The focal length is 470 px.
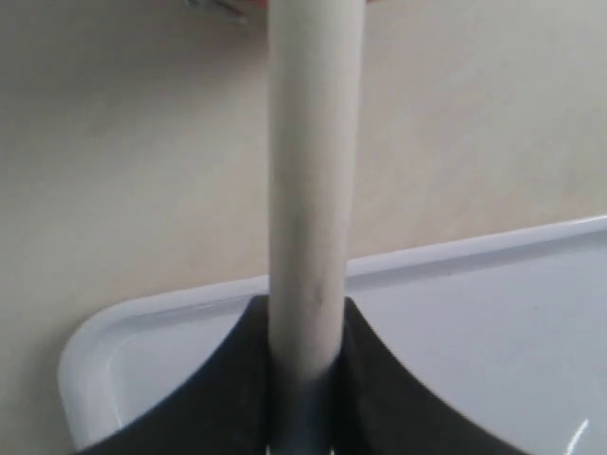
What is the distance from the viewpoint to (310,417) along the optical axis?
0.09 m

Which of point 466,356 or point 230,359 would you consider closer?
point 230,359

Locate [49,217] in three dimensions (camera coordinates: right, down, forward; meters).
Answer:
(-0.093, 0.004, 0.174)

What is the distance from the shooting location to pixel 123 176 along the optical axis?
176 millimetres

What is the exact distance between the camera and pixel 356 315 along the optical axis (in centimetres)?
10.4

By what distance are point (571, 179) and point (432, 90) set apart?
7.5 cm

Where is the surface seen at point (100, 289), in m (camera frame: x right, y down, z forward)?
(-0.078, 0.032, 0.181)

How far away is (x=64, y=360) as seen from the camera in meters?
0.18

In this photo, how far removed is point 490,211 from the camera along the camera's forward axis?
201 millimetres

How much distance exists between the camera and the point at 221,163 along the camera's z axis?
0.18m

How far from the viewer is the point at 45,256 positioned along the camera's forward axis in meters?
0.18

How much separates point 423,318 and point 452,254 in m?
0.03

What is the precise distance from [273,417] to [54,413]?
14.2 centimetres

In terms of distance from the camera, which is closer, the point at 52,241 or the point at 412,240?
the point at 52,241

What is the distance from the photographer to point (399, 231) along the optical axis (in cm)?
19.6

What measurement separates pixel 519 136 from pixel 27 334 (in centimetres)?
21.2

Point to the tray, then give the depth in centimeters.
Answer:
(475, 313), 20.6 centimeters
